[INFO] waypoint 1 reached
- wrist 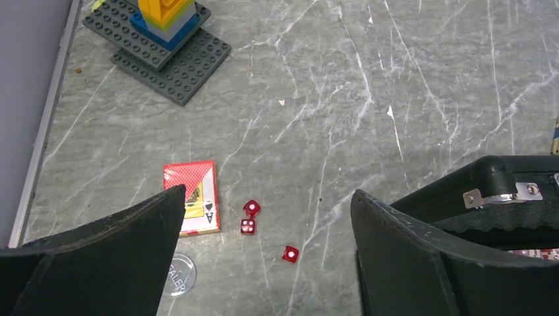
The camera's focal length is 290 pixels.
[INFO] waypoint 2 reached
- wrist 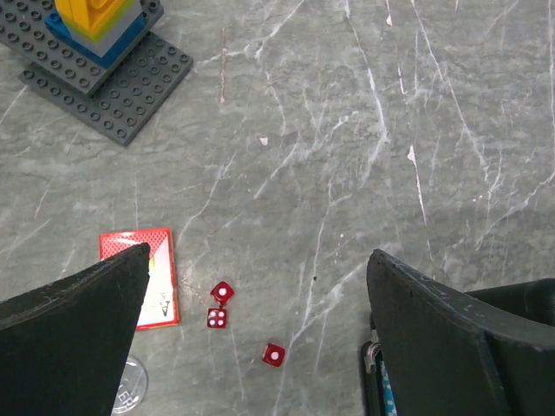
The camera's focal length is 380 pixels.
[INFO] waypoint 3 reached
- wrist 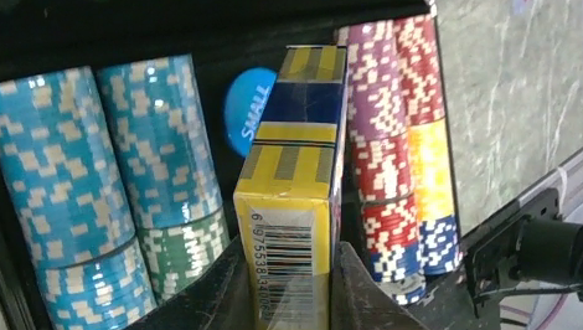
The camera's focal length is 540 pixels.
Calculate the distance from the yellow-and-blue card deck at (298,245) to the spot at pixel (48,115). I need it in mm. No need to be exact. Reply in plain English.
Around 117mm, point to point.
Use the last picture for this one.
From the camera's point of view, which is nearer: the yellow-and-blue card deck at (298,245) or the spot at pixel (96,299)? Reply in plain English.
Going with the yellow-and-blue card deck at (298,245).
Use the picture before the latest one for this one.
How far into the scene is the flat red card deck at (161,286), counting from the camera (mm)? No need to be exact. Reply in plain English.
About 343mm.
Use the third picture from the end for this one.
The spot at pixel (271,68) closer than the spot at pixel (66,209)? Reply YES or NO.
NO
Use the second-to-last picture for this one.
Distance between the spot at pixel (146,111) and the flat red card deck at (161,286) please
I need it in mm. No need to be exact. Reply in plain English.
It's about 184mm.
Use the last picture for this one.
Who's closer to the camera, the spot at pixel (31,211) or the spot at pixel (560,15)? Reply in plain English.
the spot at pixel (31,211)
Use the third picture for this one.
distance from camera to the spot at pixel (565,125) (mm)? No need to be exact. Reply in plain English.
About 628mm.
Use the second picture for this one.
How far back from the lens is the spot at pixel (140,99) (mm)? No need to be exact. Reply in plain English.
That's 394mm.
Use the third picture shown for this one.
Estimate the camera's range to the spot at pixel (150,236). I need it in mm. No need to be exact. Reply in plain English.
228mm.
